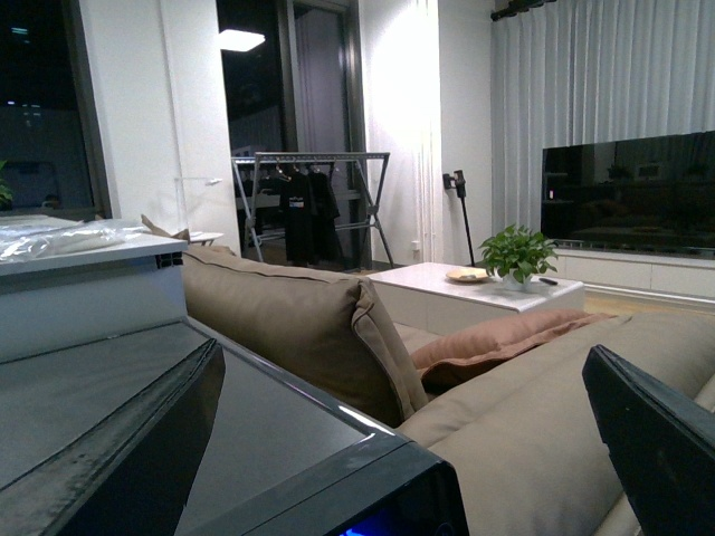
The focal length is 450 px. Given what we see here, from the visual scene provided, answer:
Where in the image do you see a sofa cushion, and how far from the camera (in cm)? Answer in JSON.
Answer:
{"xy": [303, 324], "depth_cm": 70.9}

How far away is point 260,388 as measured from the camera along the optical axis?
0.42m

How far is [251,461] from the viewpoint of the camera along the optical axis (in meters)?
0.31

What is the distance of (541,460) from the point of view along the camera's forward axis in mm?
454

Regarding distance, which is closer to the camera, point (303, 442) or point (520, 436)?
point (303, 442)

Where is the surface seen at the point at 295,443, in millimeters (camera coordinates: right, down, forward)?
(-45, 123, 324)

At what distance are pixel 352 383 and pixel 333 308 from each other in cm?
11.9

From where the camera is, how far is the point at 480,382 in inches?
27.12

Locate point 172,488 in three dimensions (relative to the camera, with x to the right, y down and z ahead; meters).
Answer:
(-0.033, 0.039, 0.080)

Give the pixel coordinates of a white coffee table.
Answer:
(469, 295)

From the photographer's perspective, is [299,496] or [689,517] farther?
[299,496]

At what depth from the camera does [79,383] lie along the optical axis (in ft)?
1.54

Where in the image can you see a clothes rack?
(307, 201)

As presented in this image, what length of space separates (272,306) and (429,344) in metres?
0.49

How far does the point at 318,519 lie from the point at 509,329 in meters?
0.92

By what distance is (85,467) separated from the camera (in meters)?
0.06

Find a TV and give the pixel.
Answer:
(626, 195)

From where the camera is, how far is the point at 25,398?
44.4 centimetres

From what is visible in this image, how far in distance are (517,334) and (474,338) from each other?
10.6cm

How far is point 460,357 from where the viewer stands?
1.01m

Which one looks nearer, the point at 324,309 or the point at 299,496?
the point at 299,496
